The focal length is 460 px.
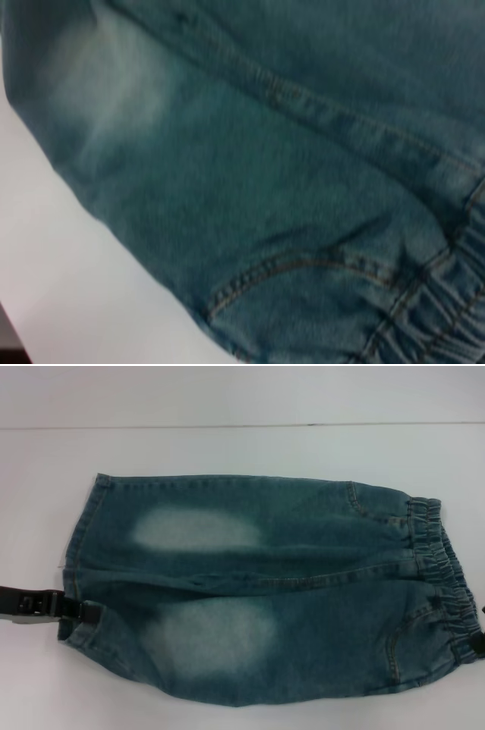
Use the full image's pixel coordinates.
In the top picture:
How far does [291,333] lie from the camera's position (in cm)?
25.8

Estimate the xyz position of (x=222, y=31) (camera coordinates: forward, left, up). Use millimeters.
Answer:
(353, 19, 116)

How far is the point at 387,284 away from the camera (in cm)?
24.3

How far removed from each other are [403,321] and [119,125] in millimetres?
246

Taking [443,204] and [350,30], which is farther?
[350,30]

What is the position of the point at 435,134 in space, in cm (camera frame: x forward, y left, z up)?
(26.3, -10.7, 2.8)

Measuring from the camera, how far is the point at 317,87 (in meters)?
0.30

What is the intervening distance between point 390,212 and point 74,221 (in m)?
0.23

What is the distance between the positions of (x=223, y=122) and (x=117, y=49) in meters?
0.13

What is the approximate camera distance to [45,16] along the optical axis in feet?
1.44

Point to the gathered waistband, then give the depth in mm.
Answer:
(431, 319), 232 mm

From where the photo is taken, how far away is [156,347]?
0.965 feet

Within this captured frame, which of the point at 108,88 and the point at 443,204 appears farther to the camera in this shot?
the point at 108,88

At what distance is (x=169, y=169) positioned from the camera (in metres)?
0.33

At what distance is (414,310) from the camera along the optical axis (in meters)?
0.23

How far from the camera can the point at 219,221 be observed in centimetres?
29.6

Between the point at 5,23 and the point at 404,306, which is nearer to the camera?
the point at 404,306

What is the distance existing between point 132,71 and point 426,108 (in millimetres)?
227
